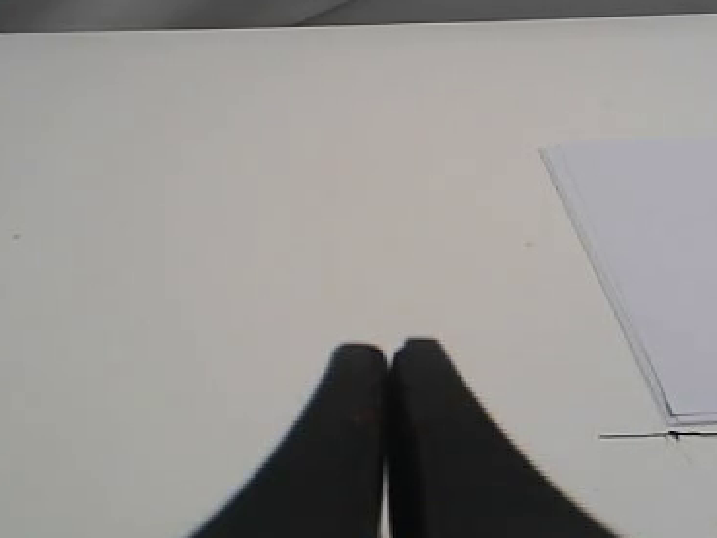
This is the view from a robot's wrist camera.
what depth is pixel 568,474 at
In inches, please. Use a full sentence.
The range from the camera to pixel 568,474 is 14.6 in.
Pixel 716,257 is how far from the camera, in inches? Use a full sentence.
The range from the camera to pixel 716,257 is 18.6 in.
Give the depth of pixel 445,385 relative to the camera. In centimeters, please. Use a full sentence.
Relative to the camera, pixel 445,385 sits at a depth of 10.4 cm.
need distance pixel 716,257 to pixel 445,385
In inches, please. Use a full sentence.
As the crow flies, pixel 716,257 to pixel 445,385 is 15.9 in.
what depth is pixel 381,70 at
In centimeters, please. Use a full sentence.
Looking through the camera, pixel 381,70 is about 64.3 cm away.
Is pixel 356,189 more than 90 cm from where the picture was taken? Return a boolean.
false
